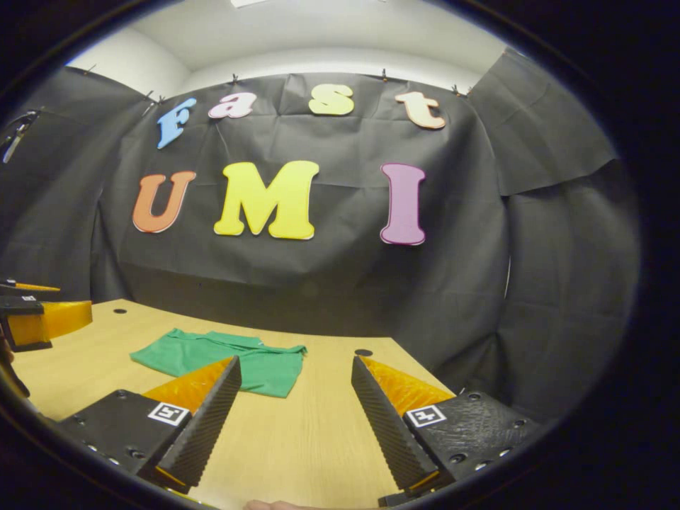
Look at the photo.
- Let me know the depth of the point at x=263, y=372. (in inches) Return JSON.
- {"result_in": 16.5}
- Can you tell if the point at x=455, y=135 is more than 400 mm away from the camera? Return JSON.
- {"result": true}
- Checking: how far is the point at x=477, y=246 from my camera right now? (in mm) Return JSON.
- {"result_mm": 696}
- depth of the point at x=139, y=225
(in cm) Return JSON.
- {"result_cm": 65.5}
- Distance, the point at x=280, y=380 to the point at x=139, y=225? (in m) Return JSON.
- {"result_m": 0.867}
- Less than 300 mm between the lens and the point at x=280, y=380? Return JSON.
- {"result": false}
